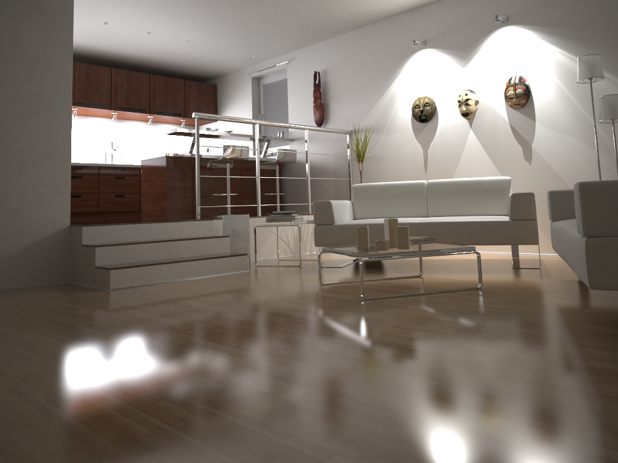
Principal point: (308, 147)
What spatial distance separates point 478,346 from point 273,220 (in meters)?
3.22

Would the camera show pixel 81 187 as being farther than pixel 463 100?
Yes

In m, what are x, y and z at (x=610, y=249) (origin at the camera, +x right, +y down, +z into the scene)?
(1.08, 0.37, 1.89)

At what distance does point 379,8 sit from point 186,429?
5520 mm

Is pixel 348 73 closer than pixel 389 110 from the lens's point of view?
No

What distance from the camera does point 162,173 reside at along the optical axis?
6.39 m

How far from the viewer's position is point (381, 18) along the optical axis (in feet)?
21.3

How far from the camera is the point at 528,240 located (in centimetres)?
392

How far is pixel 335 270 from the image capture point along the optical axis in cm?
436

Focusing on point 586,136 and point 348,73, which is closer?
point 586,136

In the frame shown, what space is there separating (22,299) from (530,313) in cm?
301

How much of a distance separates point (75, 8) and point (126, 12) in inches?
20.8

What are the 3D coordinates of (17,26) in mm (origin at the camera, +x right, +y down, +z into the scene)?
(-2284, -947, 4137)

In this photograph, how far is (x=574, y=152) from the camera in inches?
191

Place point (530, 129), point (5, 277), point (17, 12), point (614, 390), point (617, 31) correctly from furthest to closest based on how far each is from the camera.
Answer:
point (530, 129), point (617, 31), point (17, 12), point (5, 277), point (614, 390)

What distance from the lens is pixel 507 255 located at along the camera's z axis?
16.7 feet

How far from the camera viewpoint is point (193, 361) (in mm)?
1839

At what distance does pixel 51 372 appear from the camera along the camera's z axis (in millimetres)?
1764

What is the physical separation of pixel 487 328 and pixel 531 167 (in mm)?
3327

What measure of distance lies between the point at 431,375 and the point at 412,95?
15.8 feet

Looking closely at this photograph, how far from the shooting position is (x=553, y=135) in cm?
500

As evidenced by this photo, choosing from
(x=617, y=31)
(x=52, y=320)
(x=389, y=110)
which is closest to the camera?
(x=52, y=320)

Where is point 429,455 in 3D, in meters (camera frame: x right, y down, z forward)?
(0.25, 0.64, 1.09)
